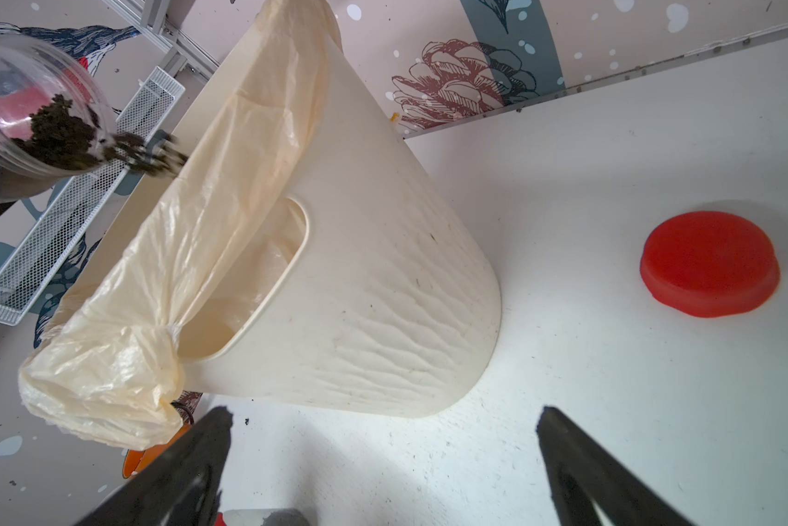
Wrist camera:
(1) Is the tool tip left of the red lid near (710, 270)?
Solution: yep
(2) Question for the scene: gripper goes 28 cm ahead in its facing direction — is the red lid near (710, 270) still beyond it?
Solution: nope
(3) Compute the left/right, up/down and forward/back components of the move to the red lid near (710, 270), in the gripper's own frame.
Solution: right 22.6 cm, down 2.3 cm and forward 12.5 cm
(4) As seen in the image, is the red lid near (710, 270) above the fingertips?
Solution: yep
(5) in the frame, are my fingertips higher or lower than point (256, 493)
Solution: higher
